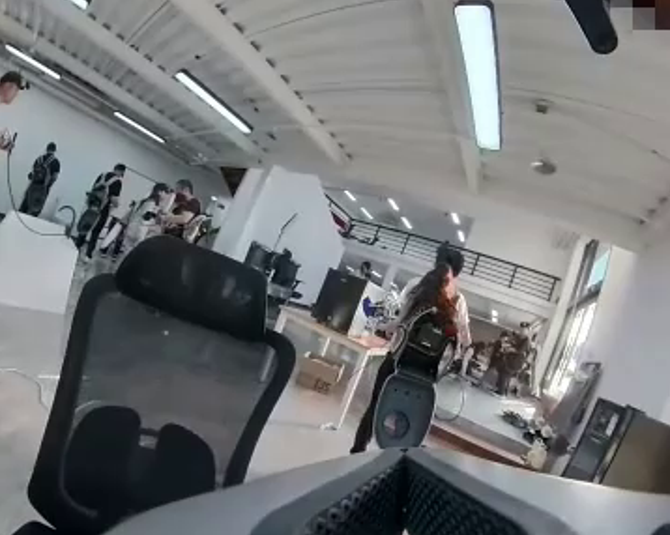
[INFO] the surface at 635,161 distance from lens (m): 1.54
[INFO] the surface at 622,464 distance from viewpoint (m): 0.67
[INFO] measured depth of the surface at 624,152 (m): 1.55
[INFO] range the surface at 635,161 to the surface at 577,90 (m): 0.88
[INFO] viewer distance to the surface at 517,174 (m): 2.72
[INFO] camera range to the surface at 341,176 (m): 4.37
